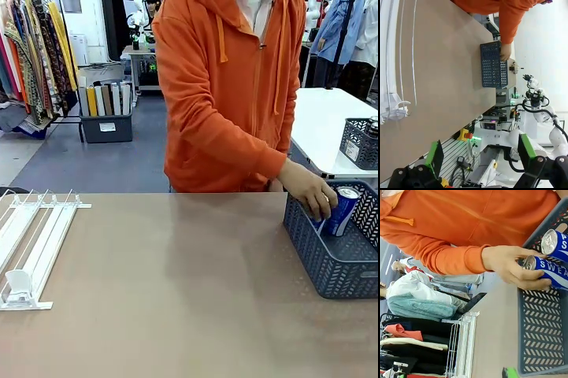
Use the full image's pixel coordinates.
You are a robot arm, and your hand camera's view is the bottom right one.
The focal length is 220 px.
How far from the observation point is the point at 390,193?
1.869 ft

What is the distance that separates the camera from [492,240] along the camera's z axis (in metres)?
0.68

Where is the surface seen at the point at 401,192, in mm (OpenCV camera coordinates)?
(-195, -258, 568)

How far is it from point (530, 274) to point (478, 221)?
0.916ft

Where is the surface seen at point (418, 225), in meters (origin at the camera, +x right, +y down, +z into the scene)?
(-0.161, -0.175, 0.637)

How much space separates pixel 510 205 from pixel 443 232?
0.21 metres

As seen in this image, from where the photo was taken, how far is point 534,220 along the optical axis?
25.01 inches

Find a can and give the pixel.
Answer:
(554, 273)

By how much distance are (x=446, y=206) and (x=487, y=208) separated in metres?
0.12

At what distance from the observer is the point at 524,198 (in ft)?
1.98

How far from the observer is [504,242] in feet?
2.26

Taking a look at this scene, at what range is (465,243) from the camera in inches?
27.01

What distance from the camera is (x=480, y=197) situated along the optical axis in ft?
1.95

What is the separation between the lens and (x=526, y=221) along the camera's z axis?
0.63m
